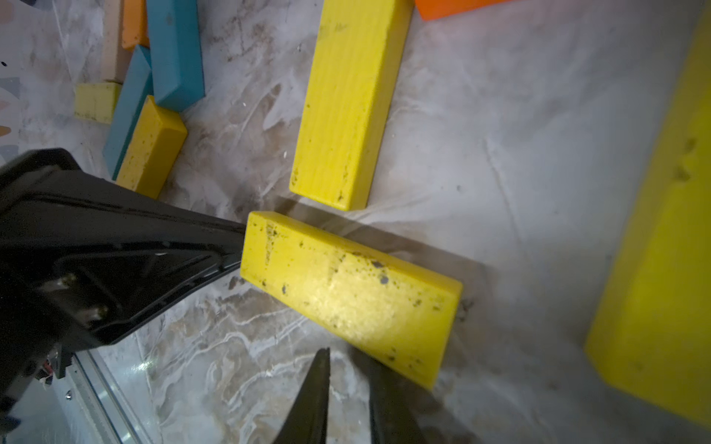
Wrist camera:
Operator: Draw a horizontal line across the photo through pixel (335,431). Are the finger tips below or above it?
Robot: above
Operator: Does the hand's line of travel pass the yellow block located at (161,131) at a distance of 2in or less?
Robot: nope
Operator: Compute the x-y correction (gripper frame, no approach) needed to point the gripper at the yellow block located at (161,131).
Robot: 4.5in left; 2.6in up
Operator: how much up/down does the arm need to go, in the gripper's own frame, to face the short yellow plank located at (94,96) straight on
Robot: 3.2in up
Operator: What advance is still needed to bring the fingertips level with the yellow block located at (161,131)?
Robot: 3.6in
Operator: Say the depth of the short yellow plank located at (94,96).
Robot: 7.9in
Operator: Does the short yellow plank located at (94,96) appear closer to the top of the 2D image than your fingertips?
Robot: yep
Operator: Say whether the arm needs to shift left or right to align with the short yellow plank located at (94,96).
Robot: left
